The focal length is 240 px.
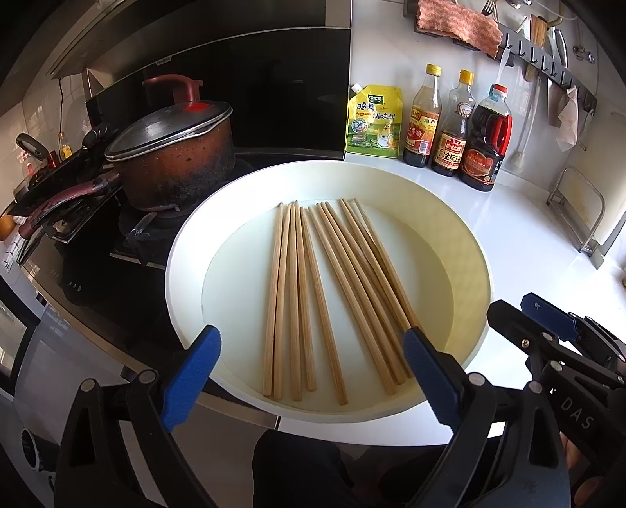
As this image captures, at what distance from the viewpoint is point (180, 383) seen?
68 mm

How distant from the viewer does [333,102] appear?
16.12 inches

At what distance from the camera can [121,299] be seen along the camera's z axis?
9.39 inches

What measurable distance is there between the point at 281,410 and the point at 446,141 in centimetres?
55.5

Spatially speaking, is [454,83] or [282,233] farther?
[454,83]

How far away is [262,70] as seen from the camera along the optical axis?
0.373 metres

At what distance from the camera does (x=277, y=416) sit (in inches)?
6.58

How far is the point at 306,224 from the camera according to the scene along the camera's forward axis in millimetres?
287

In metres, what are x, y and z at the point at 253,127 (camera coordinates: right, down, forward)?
(-0.136, -0.311, 0.478)

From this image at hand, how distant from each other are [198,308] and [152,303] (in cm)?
9.3

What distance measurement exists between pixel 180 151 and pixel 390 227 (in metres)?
0.271

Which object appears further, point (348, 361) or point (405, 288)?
point (405, 288)

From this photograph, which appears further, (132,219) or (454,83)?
(454,83)

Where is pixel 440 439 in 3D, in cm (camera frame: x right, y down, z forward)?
(11.3, 15.8, 14.6)

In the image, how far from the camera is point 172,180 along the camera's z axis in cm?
23.9

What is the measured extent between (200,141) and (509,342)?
0.437 m

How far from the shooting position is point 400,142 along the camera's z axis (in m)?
0.491

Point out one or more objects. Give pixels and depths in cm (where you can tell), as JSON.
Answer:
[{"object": "metal rack", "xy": [579, 211]}, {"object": "round white basin", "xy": [184, 250], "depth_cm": 19.9}, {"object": "yellow seasoning pouch", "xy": [374, 121], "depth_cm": 46.8}]
